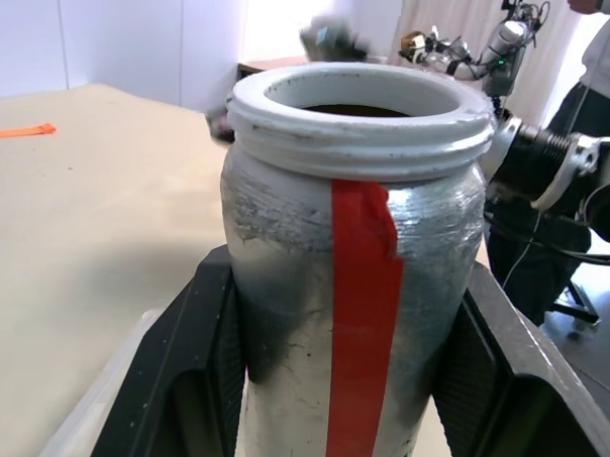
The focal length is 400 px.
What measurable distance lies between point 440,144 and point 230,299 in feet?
0.142

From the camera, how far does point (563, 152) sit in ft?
0.981

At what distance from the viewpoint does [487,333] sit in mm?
63

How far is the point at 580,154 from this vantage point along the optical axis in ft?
0.959

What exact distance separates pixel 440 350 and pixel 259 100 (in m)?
0.052

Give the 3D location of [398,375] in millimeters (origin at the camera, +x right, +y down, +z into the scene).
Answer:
(16, 25, 67)

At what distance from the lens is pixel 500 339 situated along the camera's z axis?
0.199 feet

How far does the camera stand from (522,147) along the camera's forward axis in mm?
303

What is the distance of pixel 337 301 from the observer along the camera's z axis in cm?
5.9

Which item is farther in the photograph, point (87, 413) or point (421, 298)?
point (87, 413)

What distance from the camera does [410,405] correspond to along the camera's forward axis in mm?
74

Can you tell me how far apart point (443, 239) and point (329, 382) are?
30 mm

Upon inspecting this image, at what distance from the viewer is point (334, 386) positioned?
2.65 inches

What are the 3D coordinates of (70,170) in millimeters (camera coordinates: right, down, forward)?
(-273, -67, 459)

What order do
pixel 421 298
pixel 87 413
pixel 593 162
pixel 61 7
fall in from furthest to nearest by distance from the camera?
pixel 61 7 > pixel 593 162 > pixel 87 413 > pixel 421 298

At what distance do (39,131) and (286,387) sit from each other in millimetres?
618

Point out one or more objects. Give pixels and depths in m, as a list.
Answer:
- plain red tape strip (363, 318): 0.060 m
- jar (354, 287): 0.058 m

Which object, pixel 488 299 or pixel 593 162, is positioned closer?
pixel 488 299
